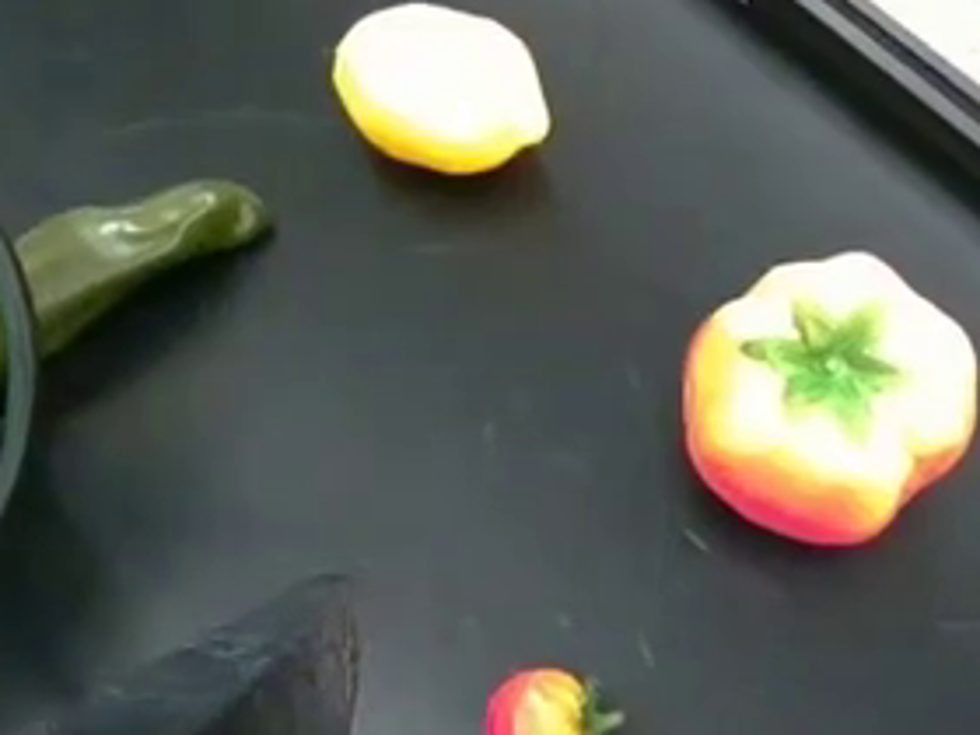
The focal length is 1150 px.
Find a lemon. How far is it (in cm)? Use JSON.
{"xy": [439, 89], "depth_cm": 35.2}
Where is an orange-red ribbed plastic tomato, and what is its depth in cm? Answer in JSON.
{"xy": [831, 362], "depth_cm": 30.0}
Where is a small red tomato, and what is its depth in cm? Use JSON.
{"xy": [551, 726], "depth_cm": 29.8}
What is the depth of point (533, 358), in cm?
36.5
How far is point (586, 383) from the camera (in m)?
0.363
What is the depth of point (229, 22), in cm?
40.9
